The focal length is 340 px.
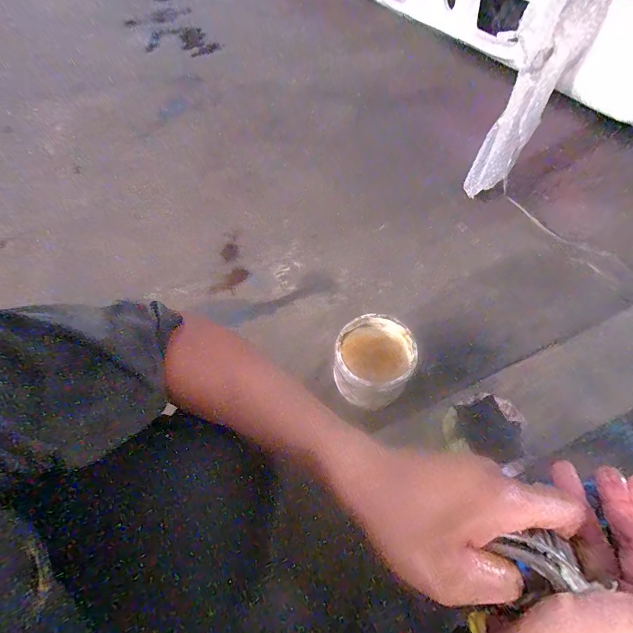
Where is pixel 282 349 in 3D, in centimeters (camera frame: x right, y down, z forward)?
(-7.6, 7.4, 77.5)

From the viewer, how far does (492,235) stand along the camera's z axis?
40.67 inches

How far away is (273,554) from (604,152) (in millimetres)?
1348

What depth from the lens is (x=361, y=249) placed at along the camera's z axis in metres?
0.994

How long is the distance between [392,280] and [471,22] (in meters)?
0.883

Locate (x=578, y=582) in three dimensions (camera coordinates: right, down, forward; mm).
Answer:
(132, 134, 172)

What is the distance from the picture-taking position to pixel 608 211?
1.122 metres

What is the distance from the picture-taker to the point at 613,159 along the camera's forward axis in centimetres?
102.6

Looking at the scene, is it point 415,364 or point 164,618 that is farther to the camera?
point 415,364

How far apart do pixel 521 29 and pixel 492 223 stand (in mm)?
477

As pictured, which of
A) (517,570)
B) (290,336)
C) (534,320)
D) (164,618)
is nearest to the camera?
(517,570)

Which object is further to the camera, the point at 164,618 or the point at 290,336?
the point at 290,336

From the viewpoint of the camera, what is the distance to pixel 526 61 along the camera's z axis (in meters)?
0.845

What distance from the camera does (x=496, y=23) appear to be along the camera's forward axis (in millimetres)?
1032

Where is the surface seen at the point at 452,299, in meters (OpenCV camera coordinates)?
(0.361, -0.044, 0.907)

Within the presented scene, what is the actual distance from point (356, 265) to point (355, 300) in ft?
0.429

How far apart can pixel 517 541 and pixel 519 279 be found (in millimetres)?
942

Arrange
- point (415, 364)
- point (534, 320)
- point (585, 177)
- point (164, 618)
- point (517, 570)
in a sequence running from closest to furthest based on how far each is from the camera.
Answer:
point (517, 570)
point (164, 618)
point (415, 364)
point (534, 320)
point (585, 177)

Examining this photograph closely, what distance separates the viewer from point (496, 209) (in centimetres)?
106.5

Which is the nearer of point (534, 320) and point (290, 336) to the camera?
point (290, 336)

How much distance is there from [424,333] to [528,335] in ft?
0.891

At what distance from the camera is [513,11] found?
3.234 feet

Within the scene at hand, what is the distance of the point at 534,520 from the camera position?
0.184 m
